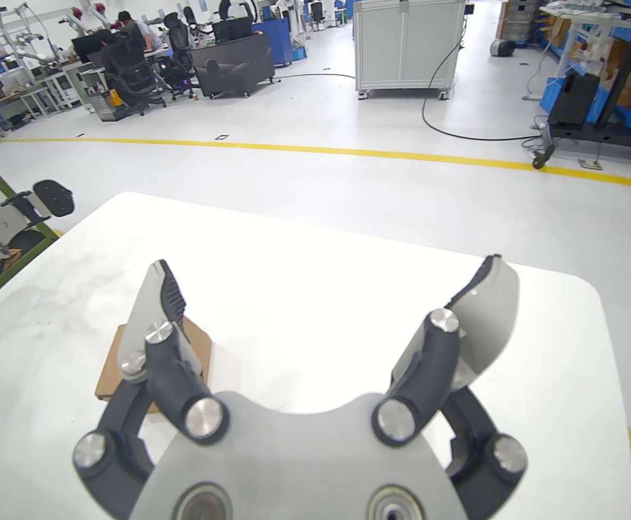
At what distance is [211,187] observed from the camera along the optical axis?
1.750m

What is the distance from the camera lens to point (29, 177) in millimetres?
2206

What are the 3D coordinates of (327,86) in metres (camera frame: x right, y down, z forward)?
(0.137, -2.231, 3.099)

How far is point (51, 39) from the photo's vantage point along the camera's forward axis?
3.300 meters

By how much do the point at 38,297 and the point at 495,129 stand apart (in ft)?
8.808

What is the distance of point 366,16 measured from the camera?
6.260ft

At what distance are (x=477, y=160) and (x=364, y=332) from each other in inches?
71.36

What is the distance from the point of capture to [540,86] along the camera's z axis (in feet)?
7.986

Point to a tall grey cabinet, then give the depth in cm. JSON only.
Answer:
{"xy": [405, 37], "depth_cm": 193.9}

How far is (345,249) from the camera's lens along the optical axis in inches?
17.08

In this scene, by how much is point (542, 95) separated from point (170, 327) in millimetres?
3547

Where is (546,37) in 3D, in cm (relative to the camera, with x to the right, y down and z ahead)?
(345.8, -328.3, 321.9)

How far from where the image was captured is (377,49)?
6.825 feet

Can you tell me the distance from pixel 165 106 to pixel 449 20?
11.221 feet

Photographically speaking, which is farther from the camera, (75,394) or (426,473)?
(75,394)

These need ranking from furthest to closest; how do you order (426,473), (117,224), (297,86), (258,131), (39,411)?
1. (297,86)
2. (258,131)
3. (117,224)
4. (39,411)
5. (426,473)

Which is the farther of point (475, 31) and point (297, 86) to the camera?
point (475, 31)

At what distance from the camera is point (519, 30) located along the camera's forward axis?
3.011 metres
